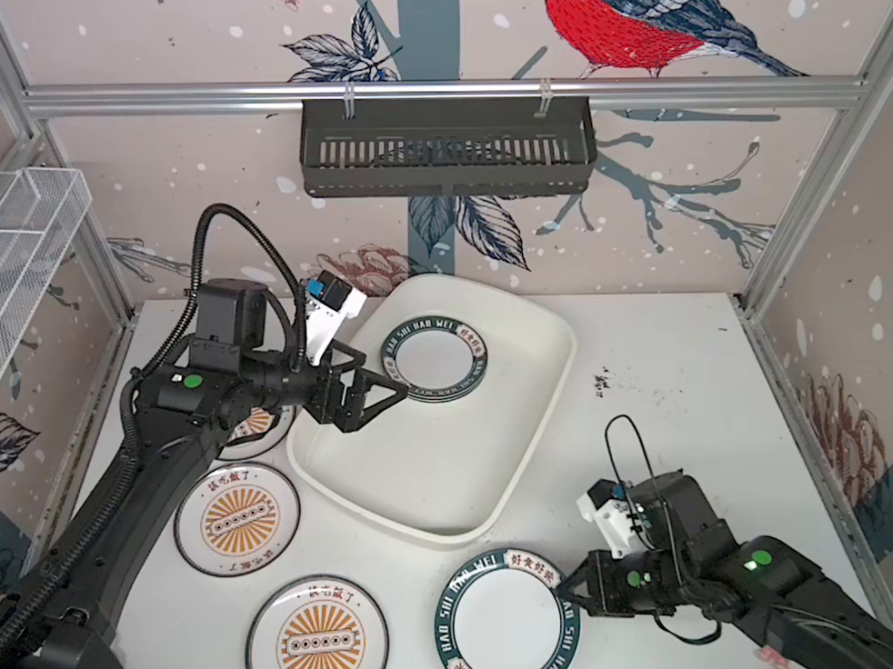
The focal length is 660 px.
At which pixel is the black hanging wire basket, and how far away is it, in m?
(386, 153), 1.069 m
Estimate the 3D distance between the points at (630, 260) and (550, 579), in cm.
65.4
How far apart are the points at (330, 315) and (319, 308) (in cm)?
1.6
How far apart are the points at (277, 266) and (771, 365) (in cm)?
96.0
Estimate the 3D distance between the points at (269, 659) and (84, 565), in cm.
45.7
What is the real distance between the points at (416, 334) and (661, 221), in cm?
47.1
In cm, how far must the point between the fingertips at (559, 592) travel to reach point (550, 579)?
1.8
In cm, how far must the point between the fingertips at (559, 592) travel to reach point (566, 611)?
2.4
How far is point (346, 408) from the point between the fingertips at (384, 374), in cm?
10.0
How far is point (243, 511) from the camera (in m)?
0.965
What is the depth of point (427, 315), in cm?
118.1
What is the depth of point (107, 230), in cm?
114.8
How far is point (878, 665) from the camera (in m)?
0.488
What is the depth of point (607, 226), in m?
1.160
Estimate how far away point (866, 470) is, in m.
0.971
